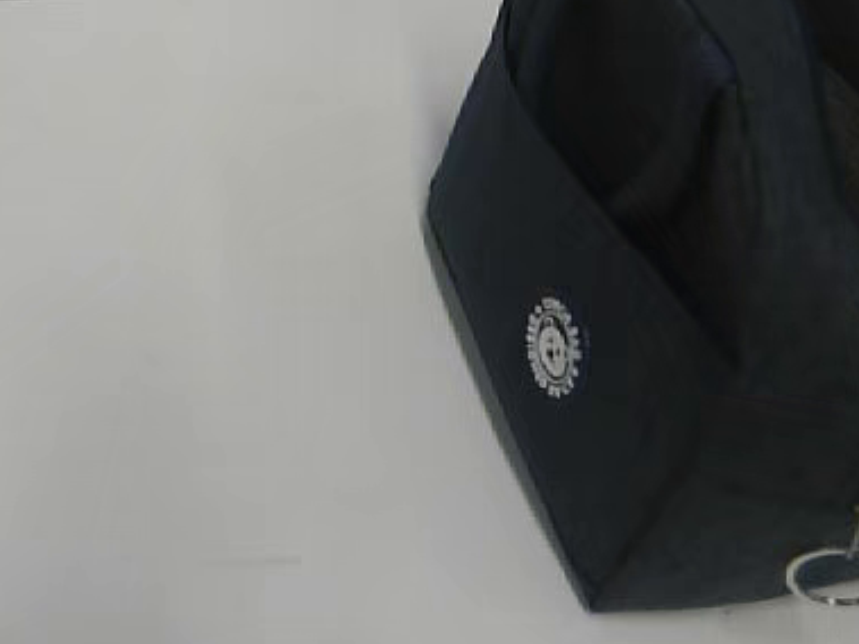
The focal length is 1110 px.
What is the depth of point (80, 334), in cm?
47.1
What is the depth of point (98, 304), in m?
0.485
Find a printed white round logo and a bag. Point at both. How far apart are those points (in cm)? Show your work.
Printed white round logo: pixel (554, 339), depth ≈ 38.9 cm
Bag: pixel (710, 200), depth ≈ 31.7 cm
Offset in the image plane ≈ 5.6 cm
Depth offset = 38.9 - 31.7 = 7.2 cm
Total distance = √(offset in the image plane² + depth offset²) = √(5.6² + 7.2²) = 9.1 cm
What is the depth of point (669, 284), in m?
0.334
